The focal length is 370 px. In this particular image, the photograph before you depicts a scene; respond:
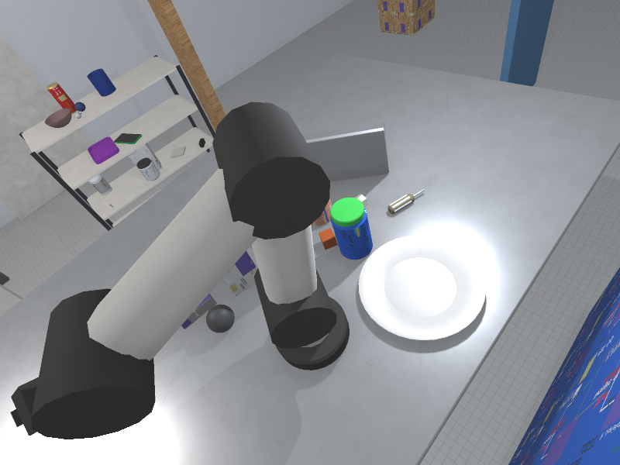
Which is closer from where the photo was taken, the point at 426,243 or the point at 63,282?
the point at 426,243

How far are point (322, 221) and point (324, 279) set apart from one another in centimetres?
14.9

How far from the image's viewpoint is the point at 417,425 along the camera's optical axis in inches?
22.65

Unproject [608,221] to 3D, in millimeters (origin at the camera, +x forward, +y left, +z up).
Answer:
(1700, -1365, 51)

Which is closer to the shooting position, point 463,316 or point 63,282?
point 463,316

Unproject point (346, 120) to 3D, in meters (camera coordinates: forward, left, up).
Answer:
(1.134, -0.110, 0.341)

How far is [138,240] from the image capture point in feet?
3.333

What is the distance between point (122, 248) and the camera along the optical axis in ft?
3.321

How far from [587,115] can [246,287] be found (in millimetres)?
913

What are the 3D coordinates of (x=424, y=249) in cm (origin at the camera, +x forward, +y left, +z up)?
(76.2, -23.4, -3.6)

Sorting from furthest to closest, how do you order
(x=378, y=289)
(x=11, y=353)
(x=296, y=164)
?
(x=11, y=353) > (x=378, y=289) > (x=296, y=164)

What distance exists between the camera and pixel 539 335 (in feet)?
4.811

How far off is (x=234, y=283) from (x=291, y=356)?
0.698 feet

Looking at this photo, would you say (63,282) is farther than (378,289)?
Yes

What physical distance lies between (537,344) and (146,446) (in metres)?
1.415

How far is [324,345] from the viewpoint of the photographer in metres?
0.657

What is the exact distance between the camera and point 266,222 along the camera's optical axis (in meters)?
0.397

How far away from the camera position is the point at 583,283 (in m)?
1.551

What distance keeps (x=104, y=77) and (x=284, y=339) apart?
1711 mm

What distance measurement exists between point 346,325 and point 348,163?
0.393 m

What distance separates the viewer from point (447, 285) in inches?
27.77

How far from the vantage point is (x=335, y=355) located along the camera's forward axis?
65.4 centimetres

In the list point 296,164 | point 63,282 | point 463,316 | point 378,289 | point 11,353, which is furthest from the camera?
point 63,282
